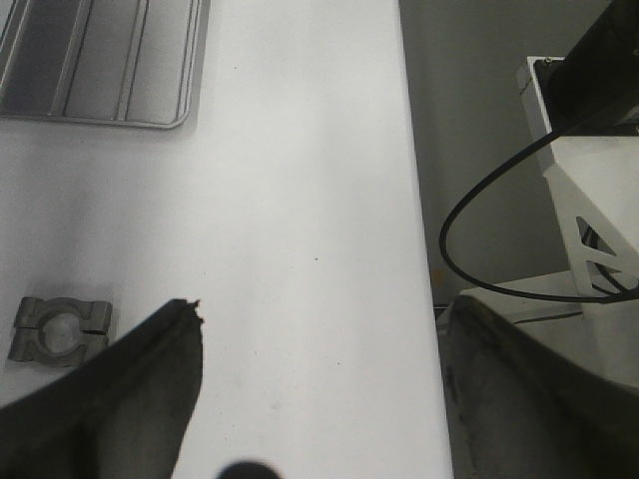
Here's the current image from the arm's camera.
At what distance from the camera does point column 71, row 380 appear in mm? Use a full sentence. Along the camera's viewing axis, point column 71, row 380 is 77 mm out.
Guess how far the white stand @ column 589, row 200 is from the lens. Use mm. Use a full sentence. The camera is separated from the white stand @ column 589, row 200 by 386 mm.
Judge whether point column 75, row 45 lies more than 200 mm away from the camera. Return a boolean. true
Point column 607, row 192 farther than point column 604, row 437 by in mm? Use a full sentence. From the camera, point column 607, row 192 is more distant than point column 604, row 437 by 328 mm.
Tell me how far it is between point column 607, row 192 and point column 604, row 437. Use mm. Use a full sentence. A straight line from point column 607, row 192 to point column 604, row 437 would be 382 mm long.
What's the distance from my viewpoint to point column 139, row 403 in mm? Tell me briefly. The depth of point column 139, row 403 is 83 mm.
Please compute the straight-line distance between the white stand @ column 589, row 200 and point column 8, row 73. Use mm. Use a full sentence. The distance from the white stand @ column 589, row 200 to point column 8, row 73 is 454 mm.
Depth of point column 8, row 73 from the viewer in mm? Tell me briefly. Point column 8, row 73 sits 368 mm from the camera.
